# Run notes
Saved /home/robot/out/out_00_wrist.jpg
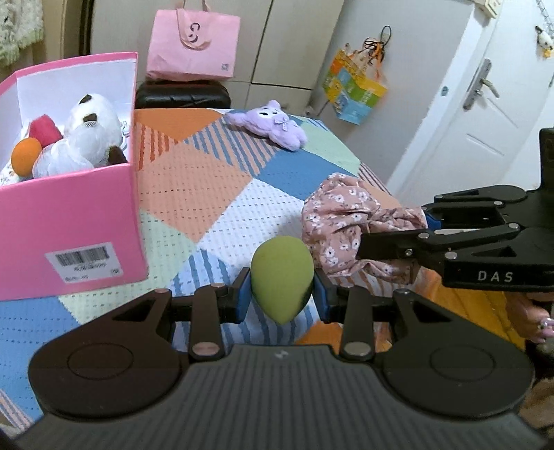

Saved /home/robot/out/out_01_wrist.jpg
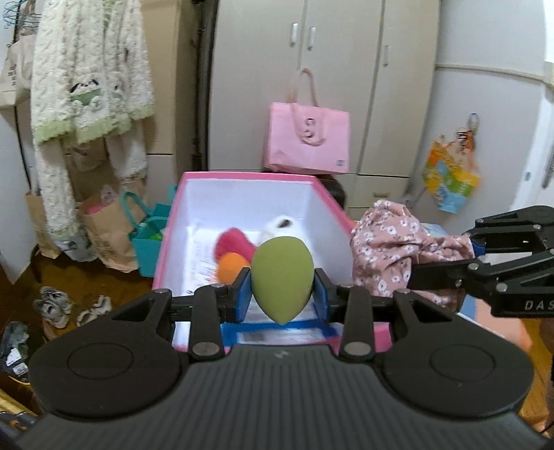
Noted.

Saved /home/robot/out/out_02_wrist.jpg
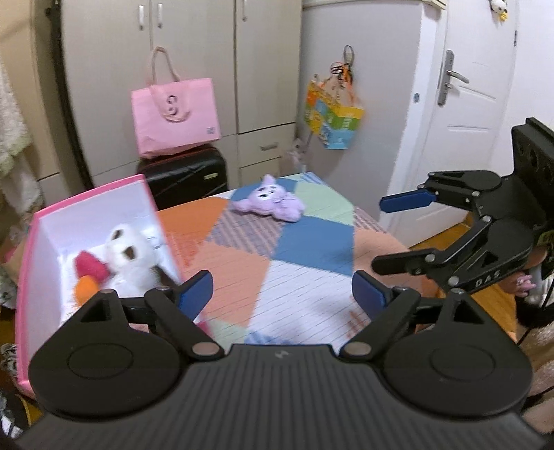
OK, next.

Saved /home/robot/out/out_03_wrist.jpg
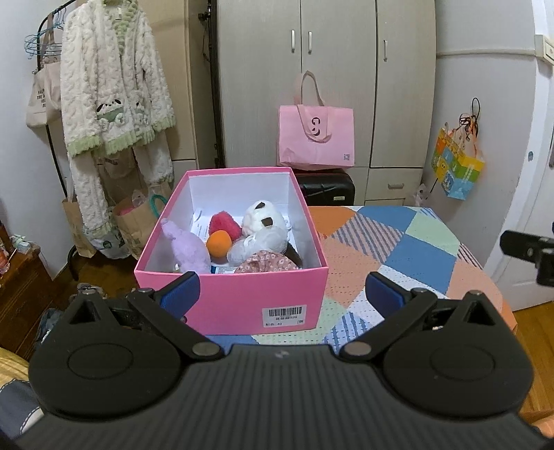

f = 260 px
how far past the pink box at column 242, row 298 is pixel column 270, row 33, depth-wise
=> approx. 0.64 metres
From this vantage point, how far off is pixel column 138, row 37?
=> approx. 0.78 metres
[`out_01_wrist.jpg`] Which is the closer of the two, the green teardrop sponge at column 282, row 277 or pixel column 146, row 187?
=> the green teardrop sponge at column 282, row 277
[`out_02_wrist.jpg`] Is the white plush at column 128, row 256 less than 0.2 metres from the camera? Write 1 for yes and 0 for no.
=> 0
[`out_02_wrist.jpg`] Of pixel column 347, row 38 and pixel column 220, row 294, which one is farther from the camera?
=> pixel column 347, row 38
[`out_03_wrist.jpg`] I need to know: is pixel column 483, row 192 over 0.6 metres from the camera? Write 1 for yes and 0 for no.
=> 1
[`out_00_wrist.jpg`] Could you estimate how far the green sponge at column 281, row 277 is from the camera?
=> approx. 0.13 metres
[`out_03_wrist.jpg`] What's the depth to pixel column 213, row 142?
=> approx. 1.39 metres
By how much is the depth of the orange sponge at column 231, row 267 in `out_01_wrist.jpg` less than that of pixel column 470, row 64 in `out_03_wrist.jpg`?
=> 0.46 metres
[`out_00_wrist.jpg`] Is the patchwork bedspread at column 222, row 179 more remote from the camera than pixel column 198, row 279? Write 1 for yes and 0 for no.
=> 1
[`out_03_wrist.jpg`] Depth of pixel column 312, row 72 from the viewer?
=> approx. 1.00 metres
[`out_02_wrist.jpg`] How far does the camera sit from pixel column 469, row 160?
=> approx. 1.09 metres
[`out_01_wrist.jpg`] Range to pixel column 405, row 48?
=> approx. 0.92 metres
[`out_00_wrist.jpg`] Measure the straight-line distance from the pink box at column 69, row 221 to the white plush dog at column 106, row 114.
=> approx. 0.19 metres
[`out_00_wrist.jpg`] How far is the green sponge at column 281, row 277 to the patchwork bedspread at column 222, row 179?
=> approx. 0.19 metres
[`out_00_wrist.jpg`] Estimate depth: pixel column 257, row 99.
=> approx. 1.15 metres
